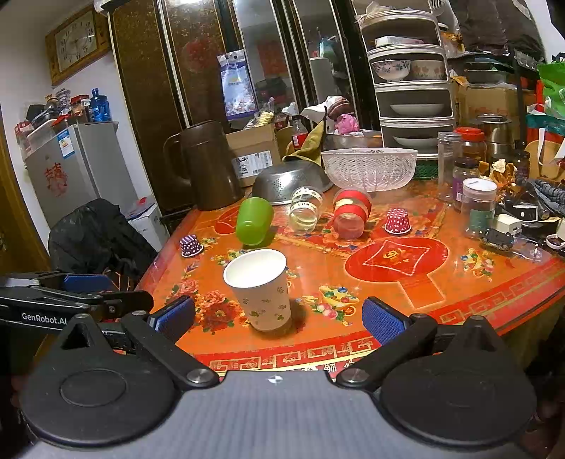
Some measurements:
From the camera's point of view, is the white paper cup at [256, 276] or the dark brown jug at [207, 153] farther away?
dark brown jug

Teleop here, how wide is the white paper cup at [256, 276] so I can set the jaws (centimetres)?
5.9

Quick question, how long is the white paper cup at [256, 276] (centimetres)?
9.5

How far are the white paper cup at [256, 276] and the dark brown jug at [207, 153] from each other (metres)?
0.551

